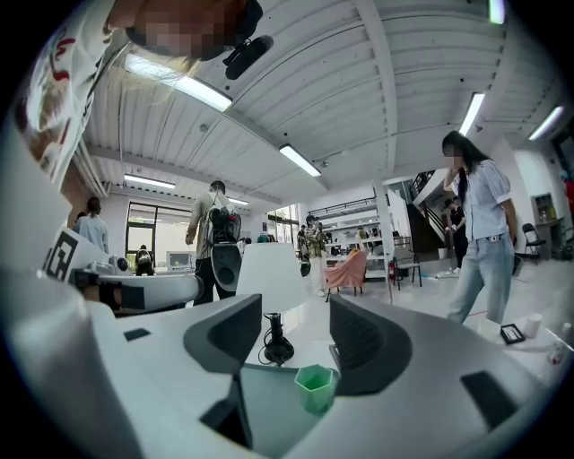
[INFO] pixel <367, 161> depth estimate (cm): 289.9
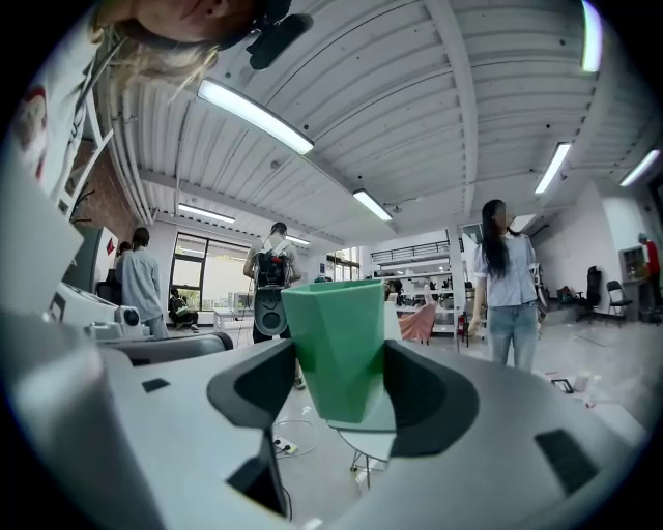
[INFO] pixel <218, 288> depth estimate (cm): 417.6
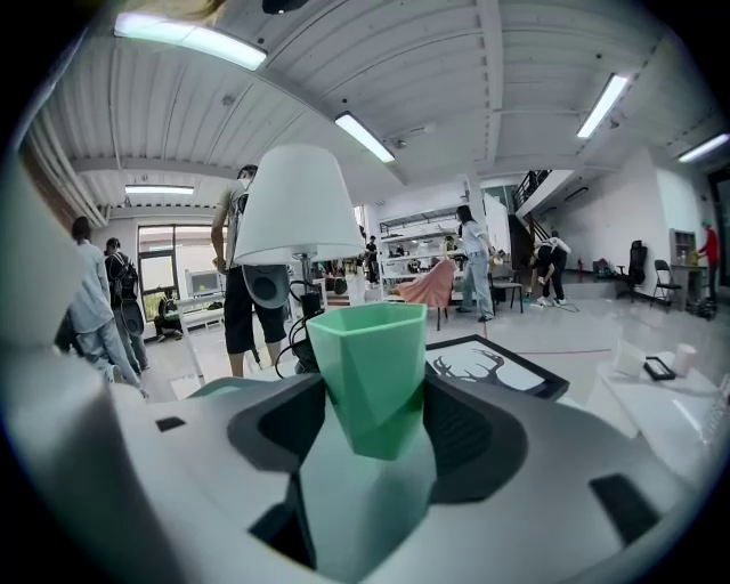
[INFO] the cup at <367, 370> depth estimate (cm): 7.0
